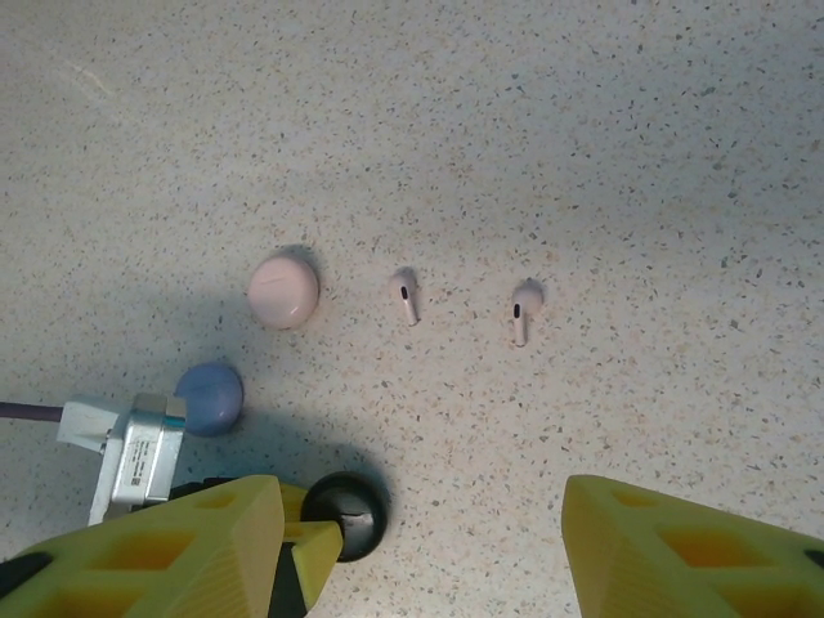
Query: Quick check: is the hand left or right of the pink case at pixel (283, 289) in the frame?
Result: right
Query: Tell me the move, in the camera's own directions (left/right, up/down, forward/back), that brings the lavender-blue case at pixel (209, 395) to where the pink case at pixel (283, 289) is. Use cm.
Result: right by 5.0 cm / up by 6.9 cm / back by 0.4 cm
